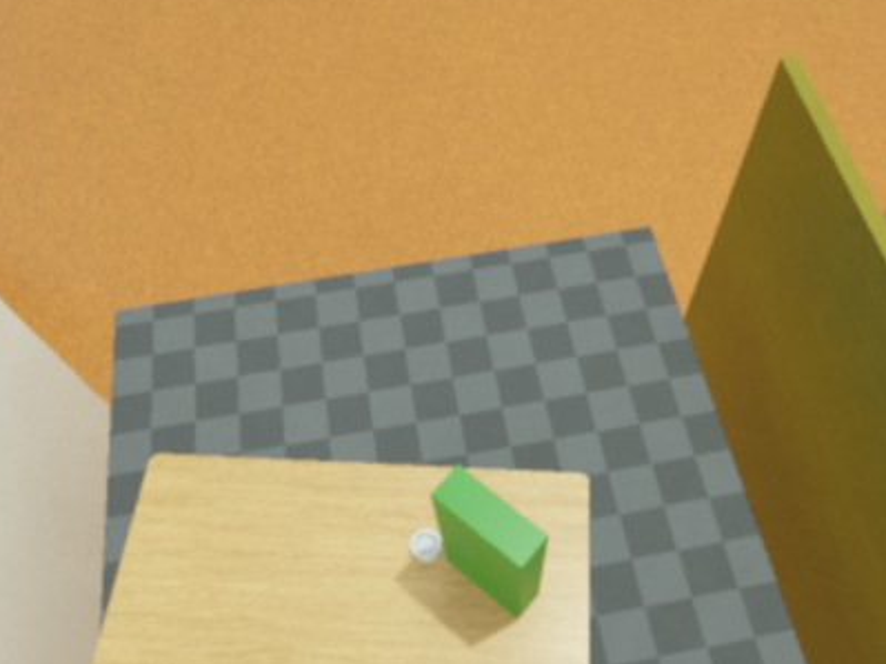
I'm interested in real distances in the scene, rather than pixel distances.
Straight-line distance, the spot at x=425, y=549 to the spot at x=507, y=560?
243 mm
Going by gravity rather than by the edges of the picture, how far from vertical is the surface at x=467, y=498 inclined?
90°
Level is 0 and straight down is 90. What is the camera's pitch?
58°
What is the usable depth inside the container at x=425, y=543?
15 mm
